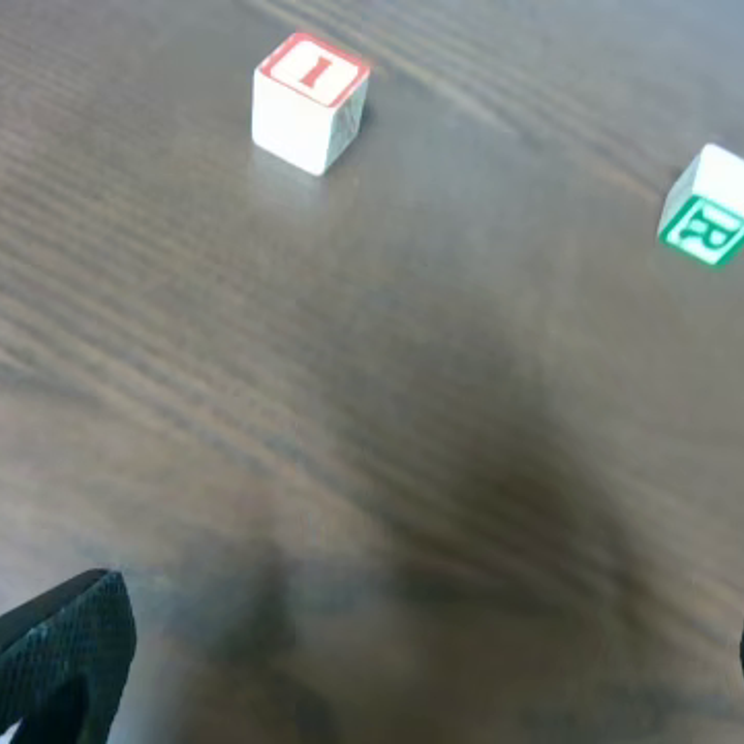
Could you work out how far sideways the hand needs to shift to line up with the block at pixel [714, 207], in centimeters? Should be 10.7 cm to the right.
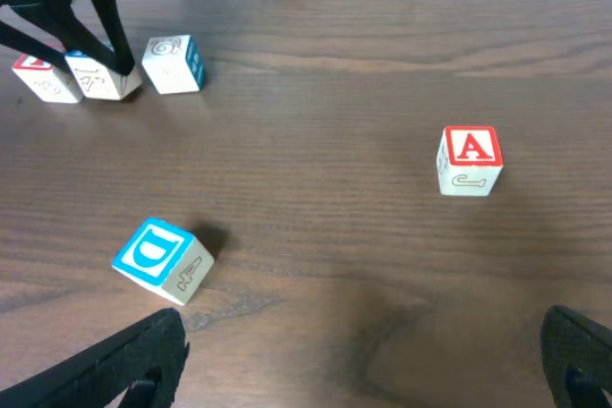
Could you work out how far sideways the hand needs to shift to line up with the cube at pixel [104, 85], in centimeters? Should be 17.9 cm to the left.
